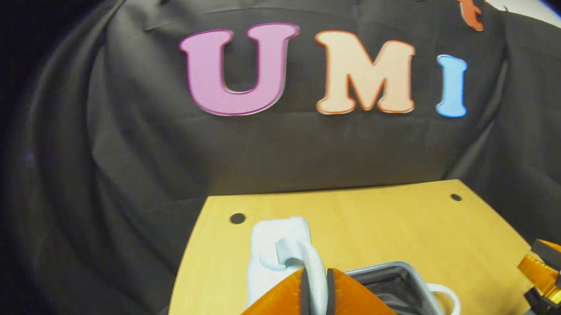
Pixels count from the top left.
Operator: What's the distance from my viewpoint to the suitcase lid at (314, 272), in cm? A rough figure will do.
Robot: 11
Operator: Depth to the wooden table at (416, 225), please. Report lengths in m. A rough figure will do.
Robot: 0.54
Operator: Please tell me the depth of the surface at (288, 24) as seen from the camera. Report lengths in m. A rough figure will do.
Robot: 0.50
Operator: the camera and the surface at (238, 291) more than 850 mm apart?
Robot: no
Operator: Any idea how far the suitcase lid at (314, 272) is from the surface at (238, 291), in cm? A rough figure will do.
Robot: 40
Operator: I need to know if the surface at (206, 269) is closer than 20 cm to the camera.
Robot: no
